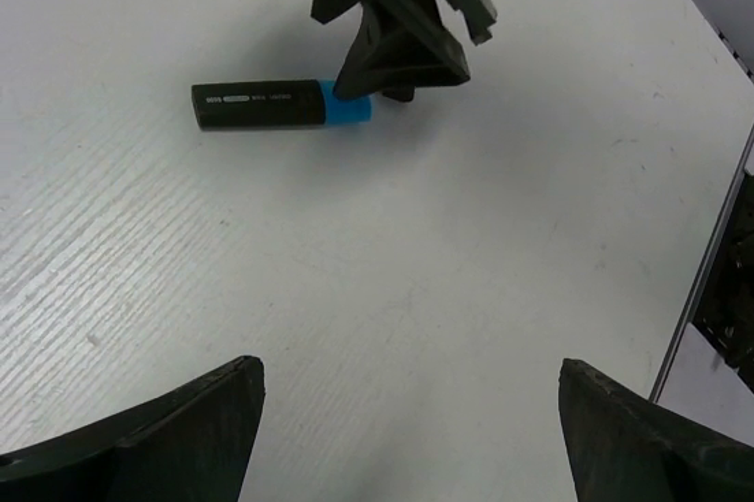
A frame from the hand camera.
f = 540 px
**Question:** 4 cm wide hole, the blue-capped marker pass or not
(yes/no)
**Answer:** yes

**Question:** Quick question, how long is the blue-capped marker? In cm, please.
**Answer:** 10.4

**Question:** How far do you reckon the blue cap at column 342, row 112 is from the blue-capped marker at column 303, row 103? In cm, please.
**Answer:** 2.6

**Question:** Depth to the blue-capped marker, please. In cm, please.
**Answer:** 32.0

